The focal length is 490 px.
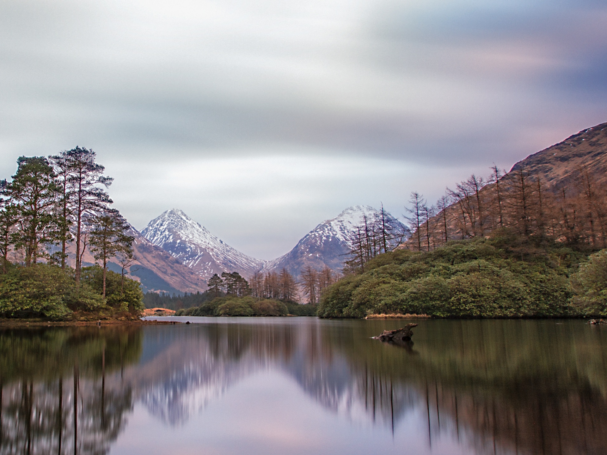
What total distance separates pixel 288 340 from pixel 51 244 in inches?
934

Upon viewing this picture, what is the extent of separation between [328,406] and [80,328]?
30.6 metres

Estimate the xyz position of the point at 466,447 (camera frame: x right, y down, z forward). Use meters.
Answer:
(1.83, 2.62, 6.47)

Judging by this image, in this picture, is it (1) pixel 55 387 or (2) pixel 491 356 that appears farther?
(2) pixel 491 356

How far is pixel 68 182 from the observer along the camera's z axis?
3885 centimetres

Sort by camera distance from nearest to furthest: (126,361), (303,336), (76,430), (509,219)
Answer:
(76,430), (126,361), (303,336), (509,219)

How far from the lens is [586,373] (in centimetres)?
1274

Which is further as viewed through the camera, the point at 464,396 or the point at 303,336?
the point at 303,336

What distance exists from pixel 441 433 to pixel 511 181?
68.4 m

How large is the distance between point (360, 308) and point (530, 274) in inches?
785

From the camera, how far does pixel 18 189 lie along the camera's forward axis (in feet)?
116

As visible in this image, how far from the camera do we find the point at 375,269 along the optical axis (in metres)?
74.1

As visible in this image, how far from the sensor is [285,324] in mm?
54231

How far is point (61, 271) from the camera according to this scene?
1427 inches

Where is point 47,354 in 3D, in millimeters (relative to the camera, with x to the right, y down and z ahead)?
(-8431, 4245, 14913)

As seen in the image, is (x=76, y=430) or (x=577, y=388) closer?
(x=76, y=430)

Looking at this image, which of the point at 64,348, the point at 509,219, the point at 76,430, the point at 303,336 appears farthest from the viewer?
the point at 509,219

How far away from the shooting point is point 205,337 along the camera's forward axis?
27977mm

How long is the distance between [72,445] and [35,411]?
2.09 m

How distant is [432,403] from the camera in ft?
30.1

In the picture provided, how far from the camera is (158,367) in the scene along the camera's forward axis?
14.1 metres

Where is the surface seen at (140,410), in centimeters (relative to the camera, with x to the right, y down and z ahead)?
(-281, 316, 810)

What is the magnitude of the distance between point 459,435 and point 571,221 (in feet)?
239
